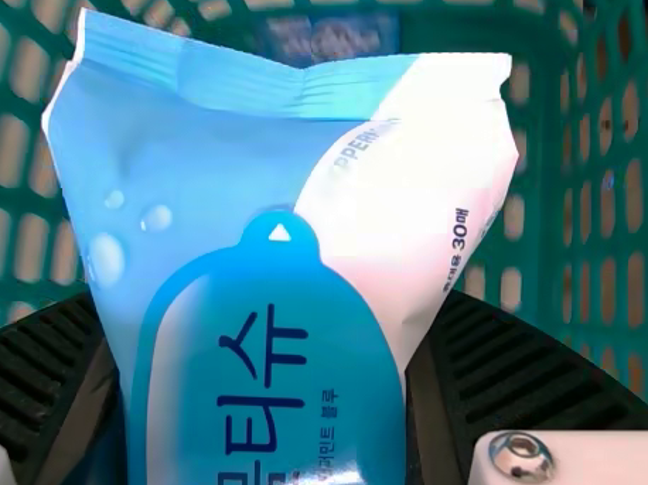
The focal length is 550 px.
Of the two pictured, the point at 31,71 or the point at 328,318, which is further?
the point at 31,71

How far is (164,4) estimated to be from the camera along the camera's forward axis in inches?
10.71

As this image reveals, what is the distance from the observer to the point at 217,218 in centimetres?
8.6

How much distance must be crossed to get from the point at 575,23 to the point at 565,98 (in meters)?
0.03

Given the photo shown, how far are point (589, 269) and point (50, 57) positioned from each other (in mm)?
232

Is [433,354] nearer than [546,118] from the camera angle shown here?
Yes

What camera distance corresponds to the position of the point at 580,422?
78mm

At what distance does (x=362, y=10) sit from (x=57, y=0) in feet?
0.49

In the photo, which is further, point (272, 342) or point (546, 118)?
point (546, 118)

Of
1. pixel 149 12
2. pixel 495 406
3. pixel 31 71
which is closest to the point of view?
pixel 495 406

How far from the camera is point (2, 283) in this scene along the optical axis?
0.650ft

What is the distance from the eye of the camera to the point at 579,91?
0.824 ft

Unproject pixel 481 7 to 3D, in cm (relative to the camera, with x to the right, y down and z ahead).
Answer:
(7.9, -11.7, 27.7)

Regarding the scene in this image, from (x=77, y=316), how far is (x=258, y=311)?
4.1 centimetres

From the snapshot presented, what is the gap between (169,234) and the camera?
86mm

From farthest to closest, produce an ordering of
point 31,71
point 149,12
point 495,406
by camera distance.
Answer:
point 149,12
point 31,71
point 495,406

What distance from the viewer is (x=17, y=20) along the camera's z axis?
0.20 m

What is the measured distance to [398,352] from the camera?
9.1cm

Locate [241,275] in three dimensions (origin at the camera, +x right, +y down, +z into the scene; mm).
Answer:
(-13, 5, 86)

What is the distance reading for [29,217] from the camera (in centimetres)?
20.7

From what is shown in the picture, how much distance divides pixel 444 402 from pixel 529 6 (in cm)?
24.3

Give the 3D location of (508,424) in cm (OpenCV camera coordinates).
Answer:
(2.6, 2.6, 7.9)

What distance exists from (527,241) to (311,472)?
0.22 metres
